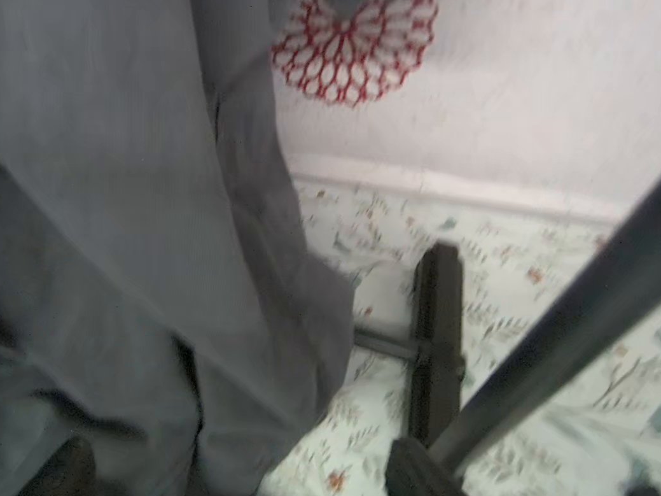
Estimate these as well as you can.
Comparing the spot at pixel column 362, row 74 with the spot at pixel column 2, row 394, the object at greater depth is the spot at pixel column 362, row 74.
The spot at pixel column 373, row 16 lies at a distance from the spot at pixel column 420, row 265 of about 23 cm.
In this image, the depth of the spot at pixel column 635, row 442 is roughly 39 cm.
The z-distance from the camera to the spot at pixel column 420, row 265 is 44 cm.
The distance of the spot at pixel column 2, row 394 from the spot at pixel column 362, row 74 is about 42 cm.
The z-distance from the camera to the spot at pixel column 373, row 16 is 42 cm.
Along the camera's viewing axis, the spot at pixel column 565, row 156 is 52 cm out.
